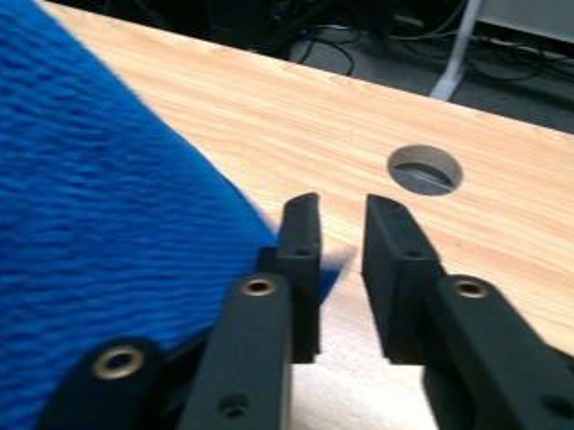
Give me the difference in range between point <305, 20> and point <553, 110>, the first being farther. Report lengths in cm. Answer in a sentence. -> Point <305, 20> is farther by 29.7 cm.
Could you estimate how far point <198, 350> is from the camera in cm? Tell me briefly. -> Maybe 6.2 cm.
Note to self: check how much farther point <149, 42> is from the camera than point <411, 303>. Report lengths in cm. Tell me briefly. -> Looks like 30.5 cm.
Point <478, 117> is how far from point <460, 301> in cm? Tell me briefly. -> About 27.3 cm.
